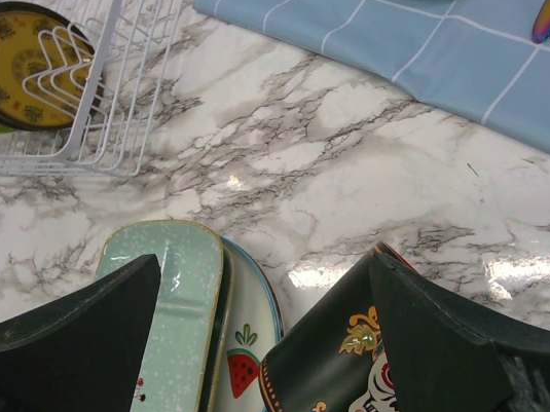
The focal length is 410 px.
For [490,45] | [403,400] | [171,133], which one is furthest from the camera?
[171,133]

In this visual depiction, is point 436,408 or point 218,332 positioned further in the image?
point 218,332

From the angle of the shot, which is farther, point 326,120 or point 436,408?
point 326,120

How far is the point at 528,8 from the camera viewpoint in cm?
31.5

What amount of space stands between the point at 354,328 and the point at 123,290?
0.445ft

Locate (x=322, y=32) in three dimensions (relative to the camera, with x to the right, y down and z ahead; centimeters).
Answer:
(4.5, -16.5, 38.4)

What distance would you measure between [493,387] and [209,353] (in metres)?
0.257

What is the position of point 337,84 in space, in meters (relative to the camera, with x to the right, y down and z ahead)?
(0.059, -0.114, 0.379)

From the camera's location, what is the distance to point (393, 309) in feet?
0.386

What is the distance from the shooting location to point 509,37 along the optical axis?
1.034ft

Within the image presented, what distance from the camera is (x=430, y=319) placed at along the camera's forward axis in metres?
0.089

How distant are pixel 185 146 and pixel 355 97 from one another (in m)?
0.191

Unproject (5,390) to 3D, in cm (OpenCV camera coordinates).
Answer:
(-4.4, 3.0, 6.5)

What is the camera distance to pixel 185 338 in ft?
1.055

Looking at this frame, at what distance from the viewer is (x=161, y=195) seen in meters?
0.442

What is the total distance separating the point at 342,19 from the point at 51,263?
1.430ft

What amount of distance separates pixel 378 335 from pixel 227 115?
297mm

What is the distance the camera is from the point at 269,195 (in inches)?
14.91

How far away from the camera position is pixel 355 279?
0.234 meters

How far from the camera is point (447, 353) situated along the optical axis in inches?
3.16

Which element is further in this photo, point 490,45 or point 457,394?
point 490,45

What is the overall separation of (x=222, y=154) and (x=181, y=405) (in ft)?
0.772

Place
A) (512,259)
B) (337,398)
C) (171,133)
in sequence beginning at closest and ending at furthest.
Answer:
(337,398) < (512,259) < (171,133)
